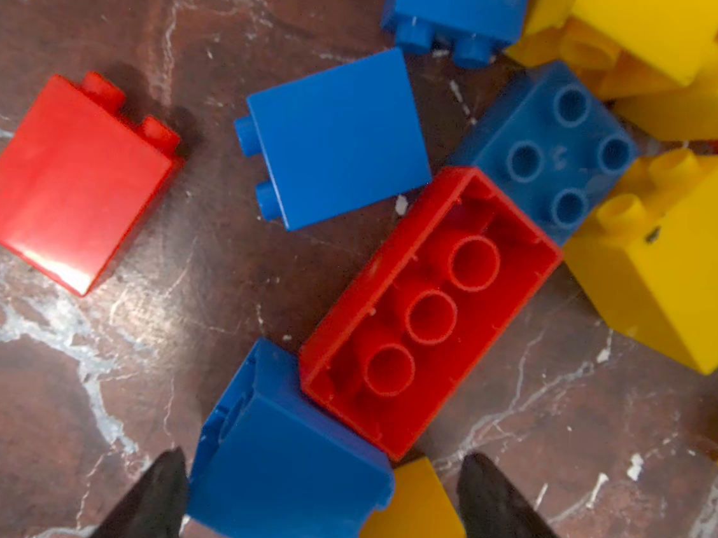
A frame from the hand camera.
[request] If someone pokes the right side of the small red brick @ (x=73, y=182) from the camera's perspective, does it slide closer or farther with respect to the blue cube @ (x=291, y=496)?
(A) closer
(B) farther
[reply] B
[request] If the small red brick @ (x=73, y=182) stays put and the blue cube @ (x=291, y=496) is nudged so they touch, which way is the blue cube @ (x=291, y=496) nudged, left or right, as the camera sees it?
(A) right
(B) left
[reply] B
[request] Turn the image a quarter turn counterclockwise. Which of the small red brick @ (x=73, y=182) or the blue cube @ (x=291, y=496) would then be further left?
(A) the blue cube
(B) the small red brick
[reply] B
